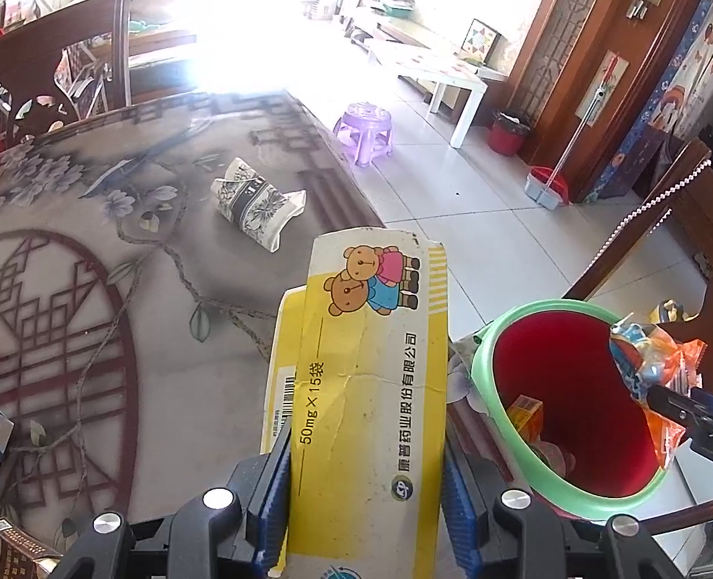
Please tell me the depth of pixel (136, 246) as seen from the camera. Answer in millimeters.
About 303 millimeters.
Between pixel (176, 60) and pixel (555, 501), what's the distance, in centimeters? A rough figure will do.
Straight line: 211 centimeters.
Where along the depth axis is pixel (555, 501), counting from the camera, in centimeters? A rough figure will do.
About 23 centimeters.
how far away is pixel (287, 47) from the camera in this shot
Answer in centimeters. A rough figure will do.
Estimated at 287 centimeters.
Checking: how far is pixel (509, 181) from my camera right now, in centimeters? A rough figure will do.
It's about 197 centimeters away.
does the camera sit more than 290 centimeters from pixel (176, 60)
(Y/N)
N
